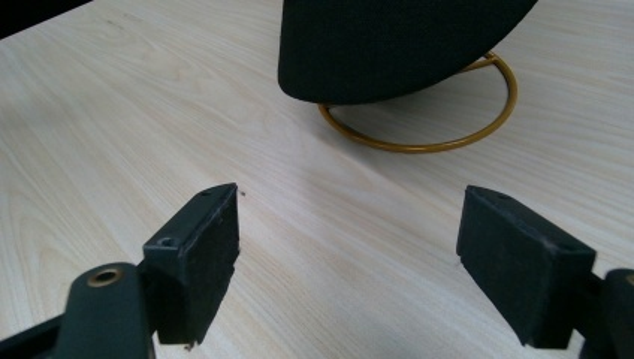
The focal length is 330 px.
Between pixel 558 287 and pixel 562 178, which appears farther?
pixel 562 178

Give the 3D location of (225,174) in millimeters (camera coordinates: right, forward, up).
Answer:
(-66, 237, 4)

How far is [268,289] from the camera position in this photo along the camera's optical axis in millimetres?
177

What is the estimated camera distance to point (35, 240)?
0.730 ft

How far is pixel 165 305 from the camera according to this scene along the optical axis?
6.6cm

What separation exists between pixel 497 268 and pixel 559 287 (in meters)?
0.017

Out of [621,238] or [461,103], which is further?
[461,103]

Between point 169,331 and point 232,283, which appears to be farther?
point 232,283

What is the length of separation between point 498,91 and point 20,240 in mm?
365

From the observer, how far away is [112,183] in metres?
0.247

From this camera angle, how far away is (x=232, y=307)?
17.3cm

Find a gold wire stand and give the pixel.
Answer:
(417,148)

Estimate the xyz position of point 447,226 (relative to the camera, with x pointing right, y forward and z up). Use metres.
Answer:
(0.075, 0.185, -0.027)

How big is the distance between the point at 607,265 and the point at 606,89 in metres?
0.149

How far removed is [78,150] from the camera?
0.280 m

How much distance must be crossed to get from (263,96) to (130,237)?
15.6 cm

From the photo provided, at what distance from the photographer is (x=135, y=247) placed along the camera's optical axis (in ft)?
0.677

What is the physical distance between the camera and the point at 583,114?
22.4cm
